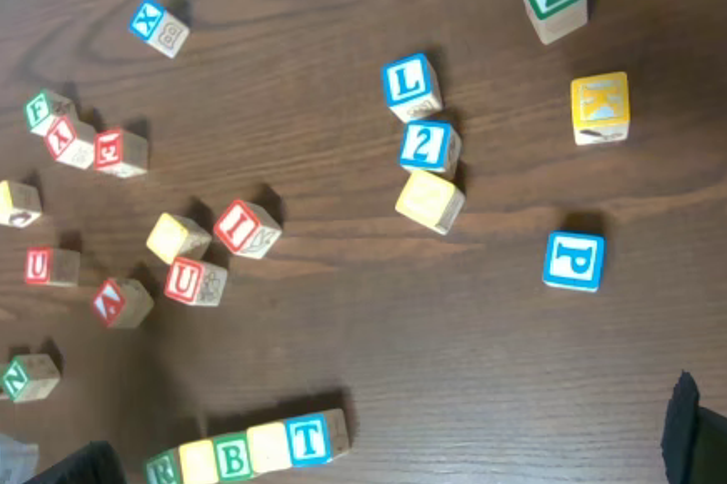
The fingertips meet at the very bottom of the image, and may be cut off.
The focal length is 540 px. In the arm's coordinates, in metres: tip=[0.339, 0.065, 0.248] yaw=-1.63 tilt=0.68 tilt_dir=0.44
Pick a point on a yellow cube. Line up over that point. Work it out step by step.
Yellow cube: pixel (599, 104)
Where the gripper would land: (535, 391)
Gap right in the picture ≈ 0.045 m
Gap up in the picture ≈ 0.162 m
Picture right, in the arm's axes = (cos(yaw), sin(yaw)) = (cos(-1.63), sin(-1.63)) = (-0.059, -0.998)
Picture up, in the arm's axes = (-sin(yaw), cos(yaw)) = (0.998, -0.059)
Move = gap right × picture right + gap up × picture up = 0.045 × (-0.059, -0.998) + 0.162 × (0.998, -0.059) = (0.159, -0.054) m
Target = tip + move = (0.339, 0.065) + (0.159, -0.054) = (0.498, 0.011) m
Length of the move = √(0.159² + (-0.054)²) = 0.168 m
Lined up to begin with (within 0.02 m)? 0.168 ≥ 0.02, so no
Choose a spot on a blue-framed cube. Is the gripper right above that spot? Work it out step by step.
Blue-framed cube: pixel (574, 264)
Where the gripper would land: (535, 391)
Gap right in the picture ≈ 0.027 m
Gap up in the picture ≈ 0.072 m
Picture right, in the arm's axes = (cos(yaw), sin(yaw)) = (cos(-1.63), sin(-1.63)) = (-0.059, -0.998)
Picture up, in the arm's axes = (-sin(yaw), cos(yaw)) = (0.998, -0.059)
Move = gap right × picture right + gap up × picture up = 0.027 × (-0.059, -0.998) + 0.072 × (0.998, -0.059) = (0.070, -0.031) m
Target = tip + move = (0.339, 0.065) + (0.070, -0.031) = (0.409, 0.034) m
Length of the move = √(0.070² + (-0.031)²) = 0.077 m
Lined up (within 0.02 m)? 0.077 ≥ 0.02, so no
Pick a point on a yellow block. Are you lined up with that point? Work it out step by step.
Yellow block: pixel (265, 438)
Where the gripper would land: (535, 391)
Gap right in the picture ≈ -0.174 m
Gap up in the picture ≈ -0.033 m
Picture right, in the arm's axes = (cos(yaw), sin(yaw)) = (cos(-1.63), sin(-1.63)) = (-0.059, -0.998)
Picture up, in the arm's axes = (-sin(yaw), cos(yaw)) = (0.998, -0.059)
Move = gap right × picture right + gap up × picture up = -0.174 × (-0.059, -0.998) + (-0.033) × (0.998, -0.059) = (-0.023, 0.176) m
Target = tip + move = (0.339, 0.065) + (-0.023, 0.176) = (0.316, 0.241) m
Length of the move = √((-0.023)² + 0.176²) = 0.177 m
Lined up (within 0.02 m)? 0.177 ≥ 0.02, so no
